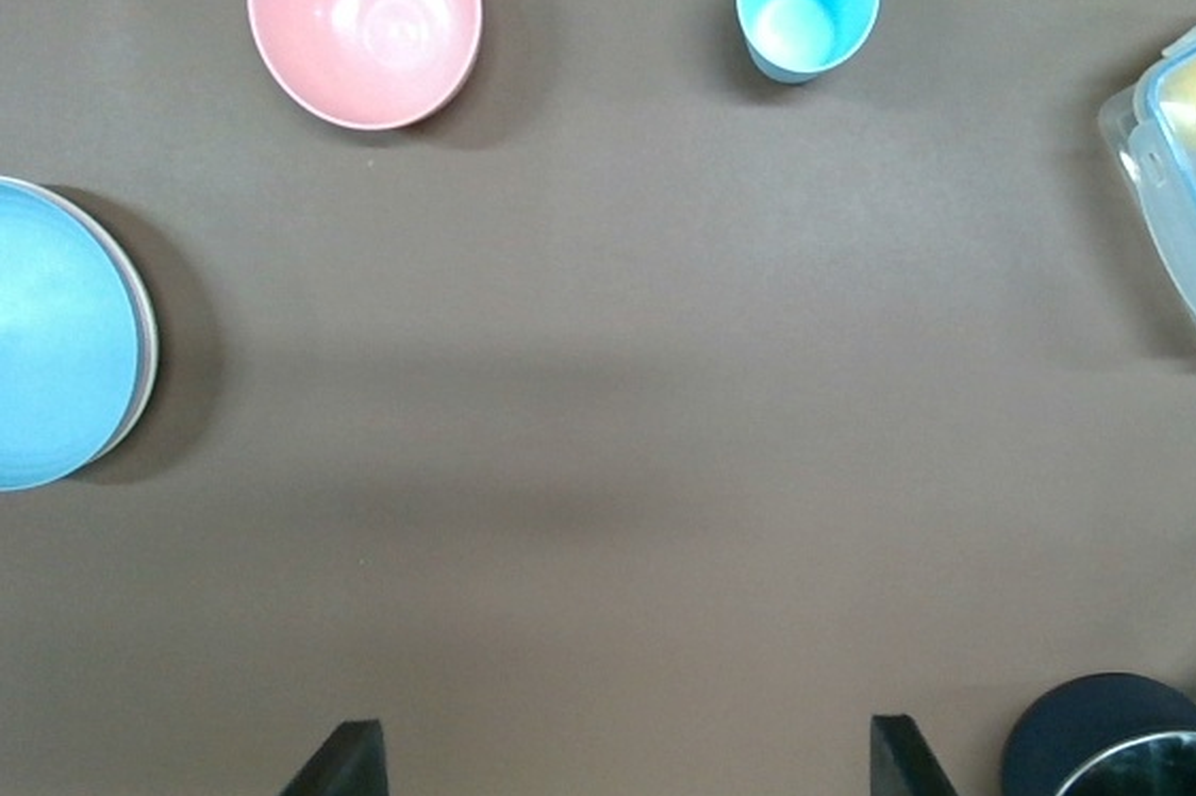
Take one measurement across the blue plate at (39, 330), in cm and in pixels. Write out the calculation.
True size ≈ 16.8 cm
Opposite edges: (79, 209), (79, 469)
Apparent size = 469 − 209 = 260 px
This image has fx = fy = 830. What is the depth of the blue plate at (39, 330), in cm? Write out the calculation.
Depth = focal length × true size / apparent size = 830 × 16.8 / 260 = 53.6 cm
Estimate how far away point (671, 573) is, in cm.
58.8
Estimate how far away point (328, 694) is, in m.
0.615
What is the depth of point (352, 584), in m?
0.598
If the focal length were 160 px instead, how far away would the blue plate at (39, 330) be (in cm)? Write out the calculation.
Depth = focal length × true size / apparent size = 160 × 16.8 / 260 = 10.3 cm
